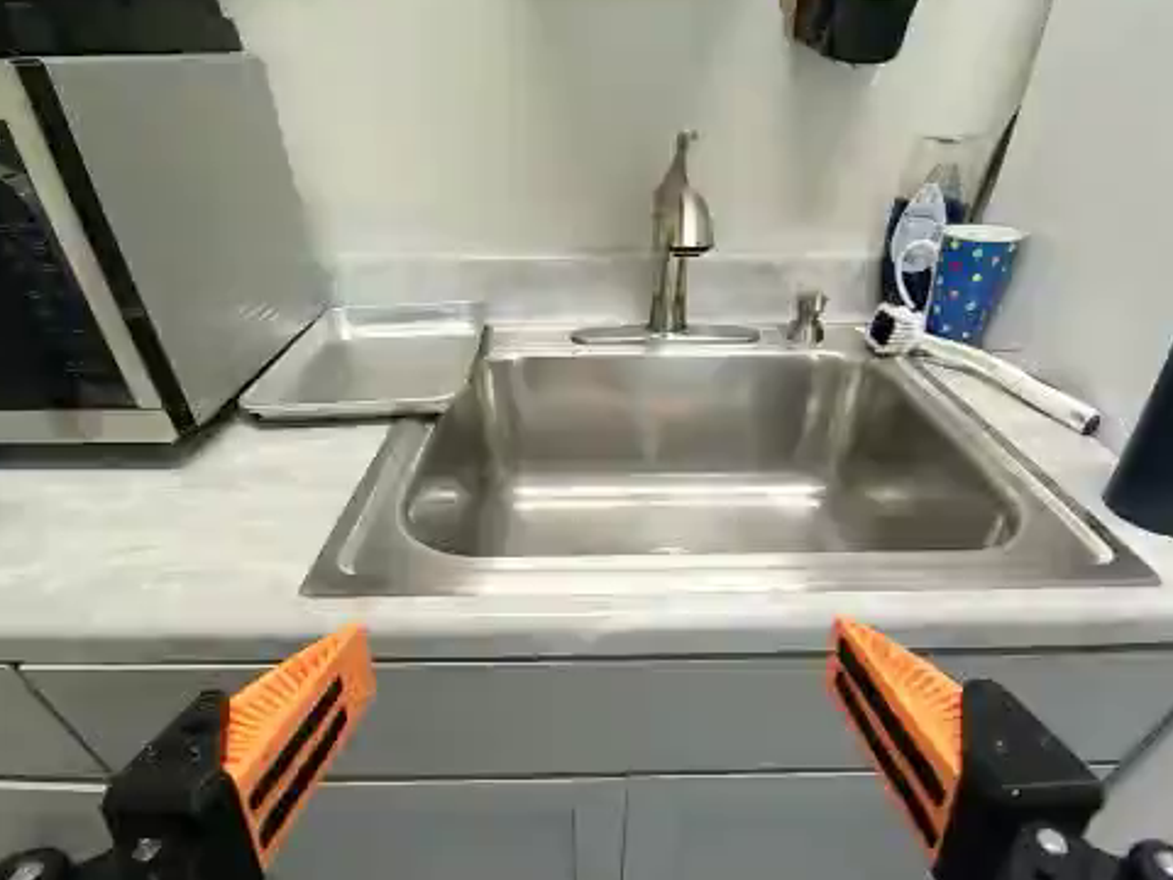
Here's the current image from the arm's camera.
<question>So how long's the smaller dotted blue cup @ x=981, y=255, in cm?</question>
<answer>13.4 cm</answer>
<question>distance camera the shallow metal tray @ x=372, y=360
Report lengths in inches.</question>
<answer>29.8 in</answer>
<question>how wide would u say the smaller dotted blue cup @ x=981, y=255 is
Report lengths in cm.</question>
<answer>7.8 cm</answer>
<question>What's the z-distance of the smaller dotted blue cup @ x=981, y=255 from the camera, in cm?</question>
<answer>68.0 cm</answer>
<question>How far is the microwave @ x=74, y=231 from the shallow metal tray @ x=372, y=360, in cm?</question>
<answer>34.6 cm</answer>
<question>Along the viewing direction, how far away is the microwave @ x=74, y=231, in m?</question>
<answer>0.425 m</answer>
